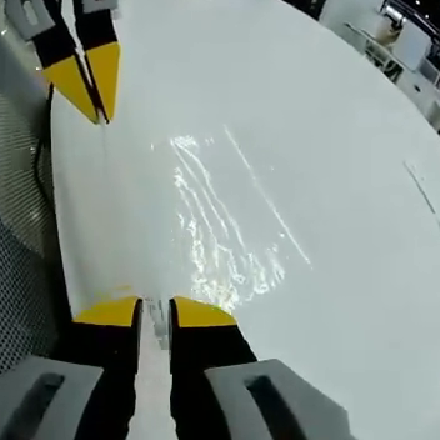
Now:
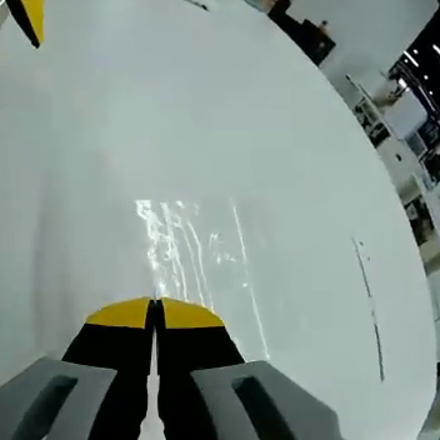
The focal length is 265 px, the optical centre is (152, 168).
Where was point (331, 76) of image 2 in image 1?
[333, 27]
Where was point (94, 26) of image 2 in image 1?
[135, 35]
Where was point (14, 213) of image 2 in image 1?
[160, 201]
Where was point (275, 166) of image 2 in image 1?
[328, 117]
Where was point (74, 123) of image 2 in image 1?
[171, 116]
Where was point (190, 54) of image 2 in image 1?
[223, 40]
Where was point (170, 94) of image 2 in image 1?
[228, 77]
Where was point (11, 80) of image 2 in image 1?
hidden
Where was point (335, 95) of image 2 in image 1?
[343, 44]
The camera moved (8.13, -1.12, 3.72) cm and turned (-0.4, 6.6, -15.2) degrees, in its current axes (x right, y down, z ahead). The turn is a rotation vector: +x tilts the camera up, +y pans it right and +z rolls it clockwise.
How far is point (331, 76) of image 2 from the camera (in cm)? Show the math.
Same point in image 1: (333, 27)
Lens distortion: too large to triangulate
Depth ≈ 193.5 cm
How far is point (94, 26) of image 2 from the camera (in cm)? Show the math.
Same point in image 1: (135, 35)
Lens distortion: too large to triangulate
Depth ≈ 38.9 cm
